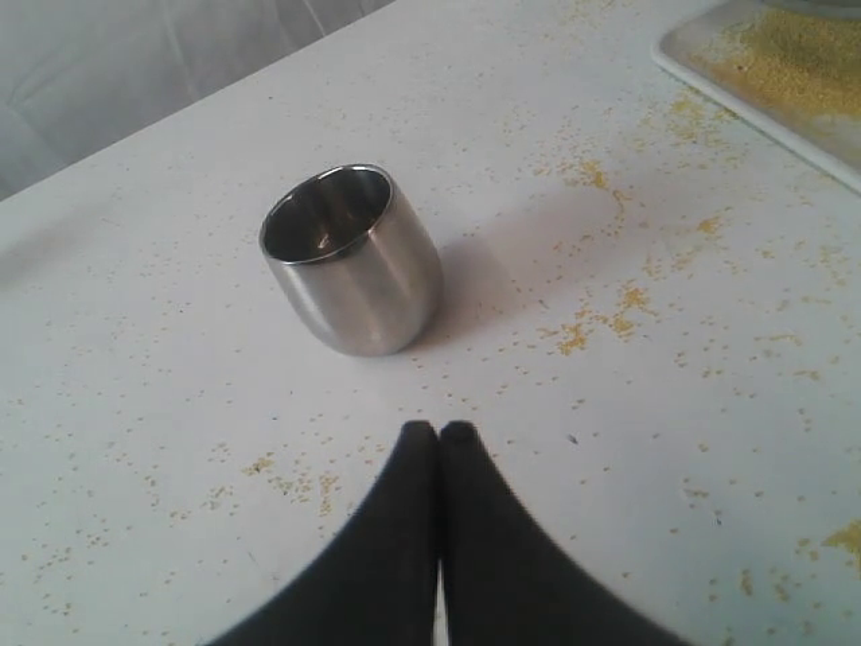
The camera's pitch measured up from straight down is 47°.
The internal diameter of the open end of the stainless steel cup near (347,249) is 0.061m.
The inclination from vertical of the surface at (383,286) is 2°.
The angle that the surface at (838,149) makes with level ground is 6°.
